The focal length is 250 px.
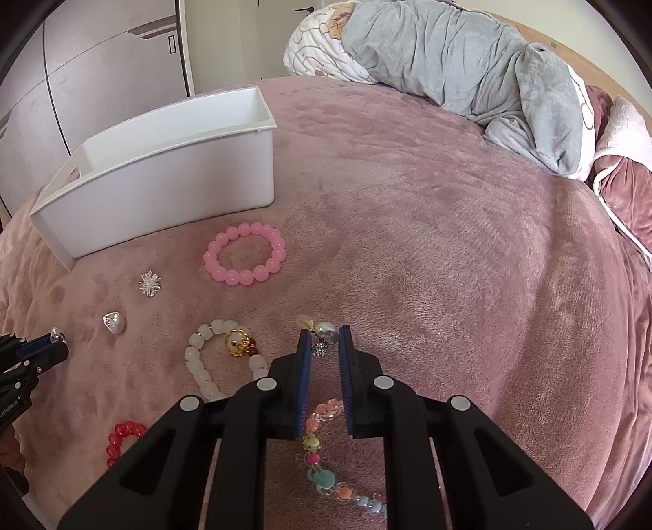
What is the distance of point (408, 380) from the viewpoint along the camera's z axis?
0.126m

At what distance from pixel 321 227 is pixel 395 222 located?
0.068m

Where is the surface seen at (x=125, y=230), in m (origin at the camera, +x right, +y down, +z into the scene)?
(-0.217, -0.044, 0.205)

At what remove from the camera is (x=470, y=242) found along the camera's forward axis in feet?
0.650

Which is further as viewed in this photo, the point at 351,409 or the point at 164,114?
the point at 164,114

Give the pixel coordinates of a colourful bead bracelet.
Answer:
(324, 478)

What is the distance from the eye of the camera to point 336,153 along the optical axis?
1.065 feet

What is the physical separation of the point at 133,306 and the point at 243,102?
29.3 centimetres

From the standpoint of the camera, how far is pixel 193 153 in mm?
177

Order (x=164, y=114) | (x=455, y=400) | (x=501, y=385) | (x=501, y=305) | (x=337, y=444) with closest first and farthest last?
1. (x=455, y=400)
2. (x=337, y=444)
3. (x=501, y=385)
4. (x=501, y=305)
5. (x=164, y=114)

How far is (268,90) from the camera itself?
0.539 metres

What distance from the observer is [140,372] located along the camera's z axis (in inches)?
5.16

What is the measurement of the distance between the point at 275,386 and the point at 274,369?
1.4 centimetres

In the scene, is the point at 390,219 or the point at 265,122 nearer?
the point at 265,122

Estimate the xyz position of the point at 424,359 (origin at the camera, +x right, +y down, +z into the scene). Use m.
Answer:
(0.058, 0.053, 0.134)

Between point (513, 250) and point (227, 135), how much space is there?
0.282m

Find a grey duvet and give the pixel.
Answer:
(468,61)

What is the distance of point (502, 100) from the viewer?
0.403m

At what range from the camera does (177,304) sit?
168 millimetres
